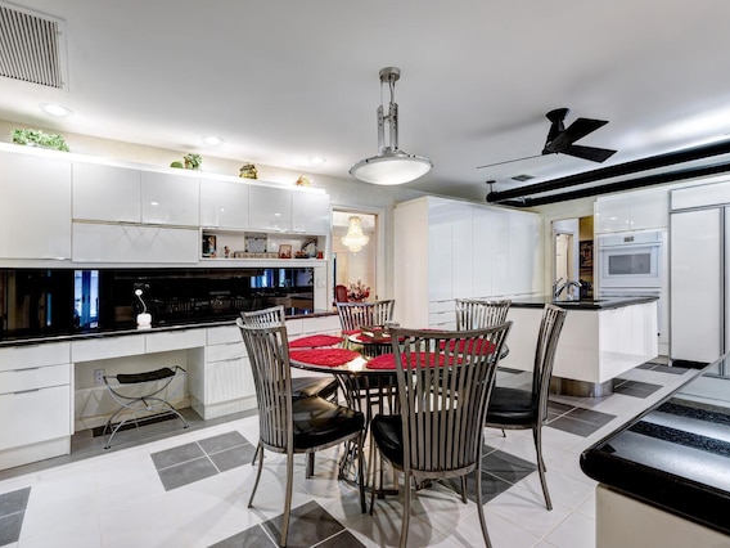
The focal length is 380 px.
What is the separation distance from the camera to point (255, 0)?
1.79 m

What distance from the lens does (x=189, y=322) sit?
11.4 feet

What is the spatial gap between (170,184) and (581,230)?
294 inches

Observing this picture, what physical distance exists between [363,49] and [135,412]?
11.5ft

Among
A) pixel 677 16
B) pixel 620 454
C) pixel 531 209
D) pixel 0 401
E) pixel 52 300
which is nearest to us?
pixel 620 454

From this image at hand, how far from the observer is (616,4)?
186cm

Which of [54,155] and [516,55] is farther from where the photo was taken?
[54,155]

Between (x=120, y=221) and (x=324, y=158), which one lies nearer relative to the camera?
(x=120, y=221)

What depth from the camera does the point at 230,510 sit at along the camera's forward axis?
210 cm

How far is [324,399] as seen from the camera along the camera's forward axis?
2.50m

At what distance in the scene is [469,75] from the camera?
8.17 ft

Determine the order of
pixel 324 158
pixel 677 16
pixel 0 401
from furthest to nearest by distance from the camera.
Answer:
1. pixel 324 158
2. pixel 0 401
3. pixel 677 16

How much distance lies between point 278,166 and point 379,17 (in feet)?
8.89

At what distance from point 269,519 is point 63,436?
1.76m

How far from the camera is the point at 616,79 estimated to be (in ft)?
8.47

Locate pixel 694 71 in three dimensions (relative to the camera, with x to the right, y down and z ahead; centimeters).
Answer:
(210, -129, 250)

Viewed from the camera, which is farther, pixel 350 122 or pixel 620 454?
pixel 350 122

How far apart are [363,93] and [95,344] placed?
269 centimetres

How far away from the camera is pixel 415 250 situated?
4991mm

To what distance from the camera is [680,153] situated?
149 inches

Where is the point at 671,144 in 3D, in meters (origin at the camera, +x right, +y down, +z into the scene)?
(3.11, -1.31, 3.97)

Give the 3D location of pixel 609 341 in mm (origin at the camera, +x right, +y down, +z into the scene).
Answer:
(2263, 624, 3610)

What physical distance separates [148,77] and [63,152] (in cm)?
116
